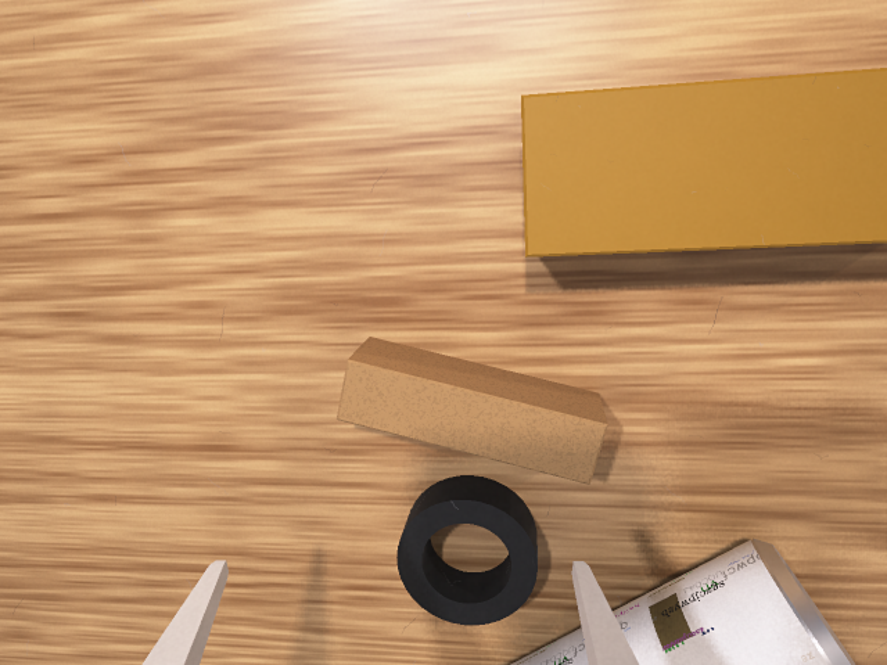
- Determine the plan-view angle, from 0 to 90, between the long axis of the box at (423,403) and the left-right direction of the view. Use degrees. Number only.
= 12
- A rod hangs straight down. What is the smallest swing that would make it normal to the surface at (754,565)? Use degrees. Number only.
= 87
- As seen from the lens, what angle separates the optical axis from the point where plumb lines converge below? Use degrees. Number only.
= 16
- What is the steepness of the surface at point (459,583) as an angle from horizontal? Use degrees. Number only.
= 90
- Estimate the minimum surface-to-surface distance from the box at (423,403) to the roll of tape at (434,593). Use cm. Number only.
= 2.2
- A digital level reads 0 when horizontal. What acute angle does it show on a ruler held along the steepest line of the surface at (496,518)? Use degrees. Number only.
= 1
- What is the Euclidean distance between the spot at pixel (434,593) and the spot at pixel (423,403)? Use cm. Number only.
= 7.8
